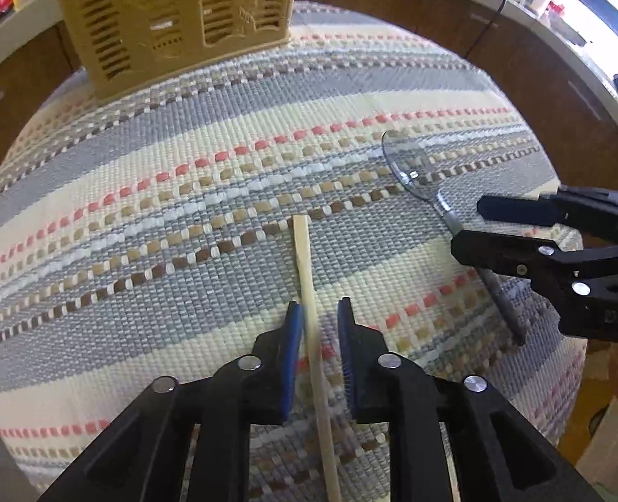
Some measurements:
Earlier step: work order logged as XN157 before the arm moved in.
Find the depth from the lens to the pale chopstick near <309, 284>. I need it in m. 0.142m
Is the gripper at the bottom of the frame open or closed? The gripper is open.
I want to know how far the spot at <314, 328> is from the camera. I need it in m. 0.137m
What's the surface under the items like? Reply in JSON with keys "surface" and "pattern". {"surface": "woven mat", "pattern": "striped"}
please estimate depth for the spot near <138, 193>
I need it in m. 0.145m
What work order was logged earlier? Work order XN157
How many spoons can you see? There is one spoon.
